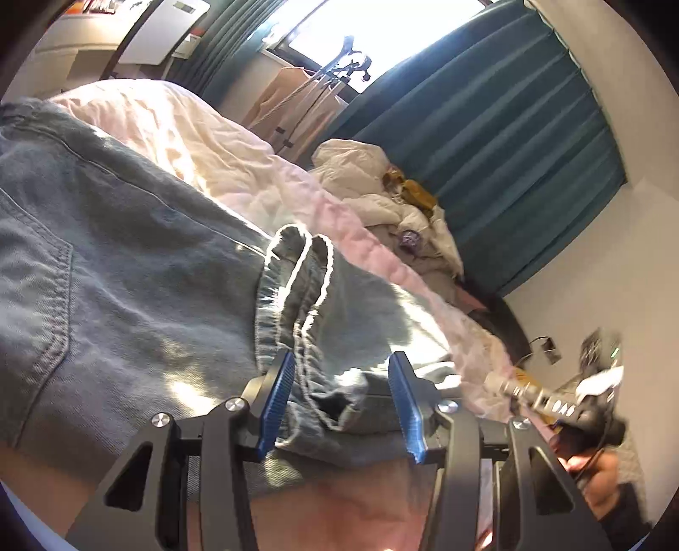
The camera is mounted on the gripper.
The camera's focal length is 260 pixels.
**Question:** When you look at this photo, can you tell me which of the two, pixel (x=379, y=243) or pixel (x=409, y=385), is positioned farther away from the camera that took it?
**Answer:** Pixel (x=379, y=243)

**Question:** Less than 8 centimeters between the lens and pixel (x=161, y=258)? Write 1 for yes and 0 for no.
**Answer:** 0

**Question:** Tell me if pixel (x=436, y=246) is nearer to the camera than 51 centimeters. Write 1 for yes and 0 for no.
**Answer:** 0

**Question:** What's the depth of pixel (x=337, y=511) in this frame?
**Answer:** 15 centimeters

